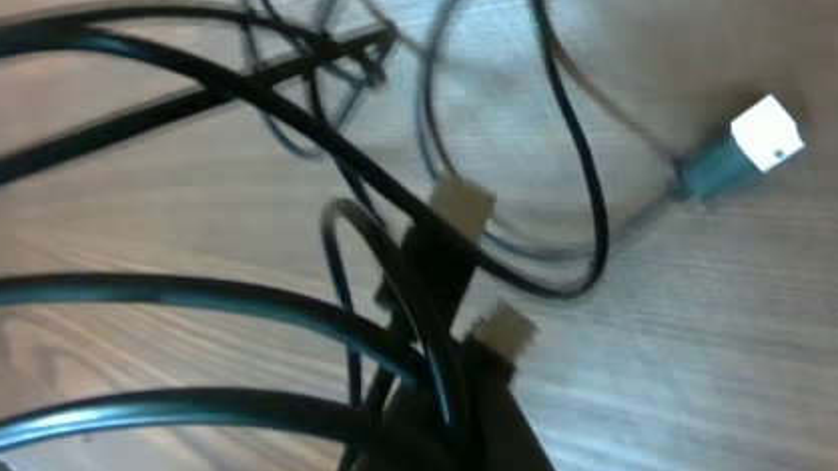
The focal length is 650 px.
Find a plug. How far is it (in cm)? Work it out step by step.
Location: (760, 141)
Opposite edges: (684, 192), (791, 118)
Size in pixels = √((791 − 684)² + (192 − 118)²) = 130 px
Actual size ≈ 3.4 cm
Distance = focal length × actual size ÷ size in pixels = 650 × 3.4 ÷ 130 = 17.0 cm
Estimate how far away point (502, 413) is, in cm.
7.6
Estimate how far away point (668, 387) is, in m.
0.200
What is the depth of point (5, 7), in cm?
49.0
